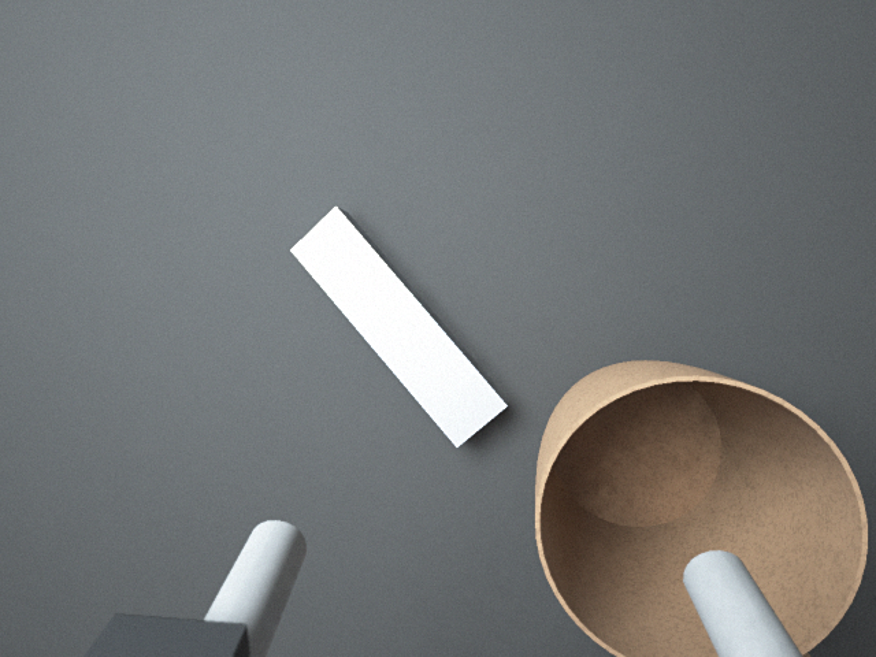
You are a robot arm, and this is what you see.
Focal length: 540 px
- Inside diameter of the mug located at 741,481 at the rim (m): 0.088 meters
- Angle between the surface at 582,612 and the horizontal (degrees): 89 deg
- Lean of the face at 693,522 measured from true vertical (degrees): 10 deg
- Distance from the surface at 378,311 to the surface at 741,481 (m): 0.174 meters
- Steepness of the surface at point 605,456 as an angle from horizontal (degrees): 0 deg
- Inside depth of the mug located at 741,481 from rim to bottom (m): 0.092 meters
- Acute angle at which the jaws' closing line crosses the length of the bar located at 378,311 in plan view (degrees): 46 deg
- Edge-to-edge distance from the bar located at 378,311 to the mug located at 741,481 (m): 0.020 meters
